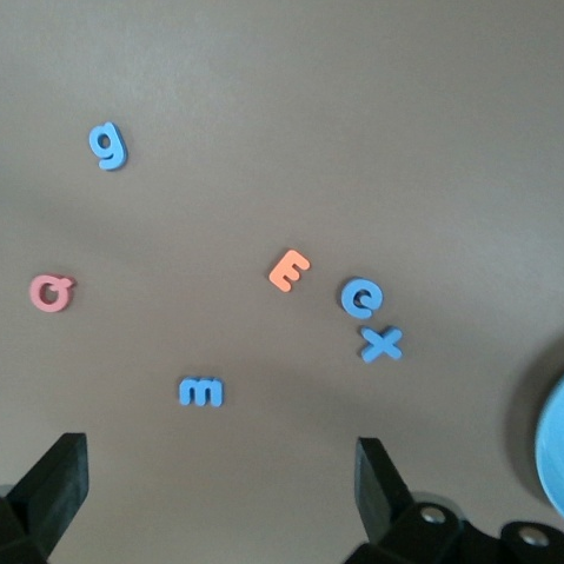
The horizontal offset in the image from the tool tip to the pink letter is 16.2 centimetres left.
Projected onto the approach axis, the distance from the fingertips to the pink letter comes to 23.0 centimetres.
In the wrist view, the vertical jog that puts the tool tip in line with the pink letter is 3.8 centimetres up.
